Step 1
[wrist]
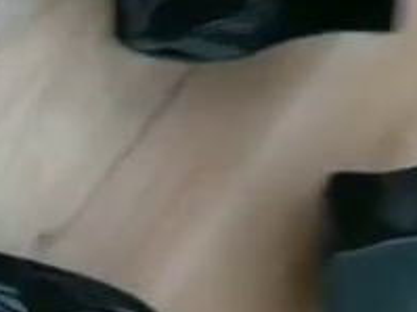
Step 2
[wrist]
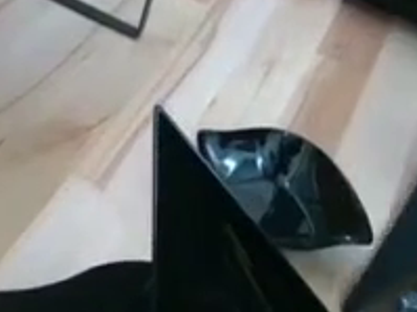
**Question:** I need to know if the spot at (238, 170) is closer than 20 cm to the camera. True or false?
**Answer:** False

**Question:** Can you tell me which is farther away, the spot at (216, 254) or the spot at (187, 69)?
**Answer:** The spot at (187, 69)

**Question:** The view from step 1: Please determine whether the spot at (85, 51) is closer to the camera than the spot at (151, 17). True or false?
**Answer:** False

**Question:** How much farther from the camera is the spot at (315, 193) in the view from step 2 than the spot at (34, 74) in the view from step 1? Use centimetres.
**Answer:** 20.3 cm

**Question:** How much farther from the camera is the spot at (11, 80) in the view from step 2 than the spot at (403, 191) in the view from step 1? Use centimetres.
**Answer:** 21.4 cm

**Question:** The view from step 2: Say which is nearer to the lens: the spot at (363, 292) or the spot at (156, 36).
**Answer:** The spot at (363, 292)

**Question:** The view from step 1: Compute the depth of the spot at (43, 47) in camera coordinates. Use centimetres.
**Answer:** Approx. 19.4 cm

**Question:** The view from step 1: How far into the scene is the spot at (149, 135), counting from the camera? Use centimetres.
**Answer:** Approx. 20.4 cm

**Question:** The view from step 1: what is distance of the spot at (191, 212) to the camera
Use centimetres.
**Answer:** Approx. 20.5 cm

